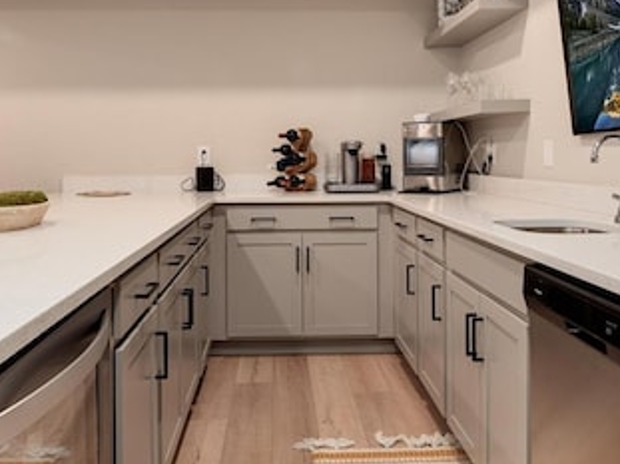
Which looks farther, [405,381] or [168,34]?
[168,34]

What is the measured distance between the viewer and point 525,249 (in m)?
1.43

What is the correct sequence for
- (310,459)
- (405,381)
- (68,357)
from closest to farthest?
(68,357) < (310,459) < (405,381)

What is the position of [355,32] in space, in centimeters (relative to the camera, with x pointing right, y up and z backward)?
(31, 137, -365)

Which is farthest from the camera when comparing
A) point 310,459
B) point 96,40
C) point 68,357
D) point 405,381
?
point 96,40

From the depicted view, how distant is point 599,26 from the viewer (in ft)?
6.51

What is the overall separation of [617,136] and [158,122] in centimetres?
281

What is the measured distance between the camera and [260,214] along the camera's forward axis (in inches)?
125

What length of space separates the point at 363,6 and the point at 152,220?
2386mm

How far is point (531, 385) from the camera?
150 cm

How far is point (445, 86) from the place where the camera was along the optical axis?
372 cm

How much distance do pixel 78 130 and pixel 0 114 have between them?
0.52 metres

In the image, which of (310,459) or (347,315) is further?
(347,315)

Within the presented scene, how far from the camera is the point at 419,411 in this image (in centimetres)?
260

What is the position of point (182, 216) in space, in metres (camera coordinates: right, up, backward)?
(-0.50, 0.07, -2.15)

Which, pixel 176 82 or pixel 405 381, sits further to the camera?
pixel 176 82

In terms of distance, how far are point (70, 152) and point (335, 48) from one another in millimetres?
1938

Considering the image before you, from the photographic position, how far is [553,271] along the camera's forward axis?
1.36 m

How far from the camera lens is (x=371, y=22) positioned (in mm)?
3641

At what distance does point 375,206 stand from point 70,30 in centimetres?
235

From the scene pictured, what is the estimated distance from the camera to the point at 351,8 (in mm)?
3623

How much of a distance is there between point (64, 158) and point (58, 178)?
141 mm

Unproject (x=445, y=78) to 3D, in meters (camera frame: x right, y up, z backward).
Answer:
(0.93, 1.06, -3.71)
